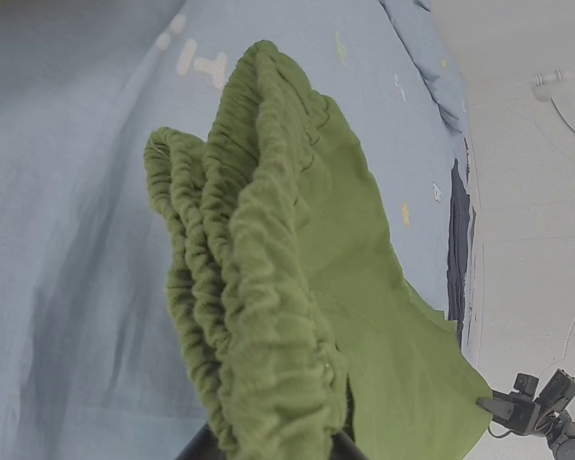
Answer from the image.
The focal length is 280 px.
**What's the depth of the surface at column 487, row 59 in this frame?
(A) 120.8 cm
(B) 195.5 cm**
A

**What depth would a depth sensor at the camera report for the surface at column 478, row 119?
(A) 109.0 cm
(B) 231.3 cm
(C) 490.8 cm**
A

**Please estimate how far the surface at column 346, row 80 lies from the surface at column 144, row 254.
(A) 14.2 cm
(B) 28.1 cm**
B

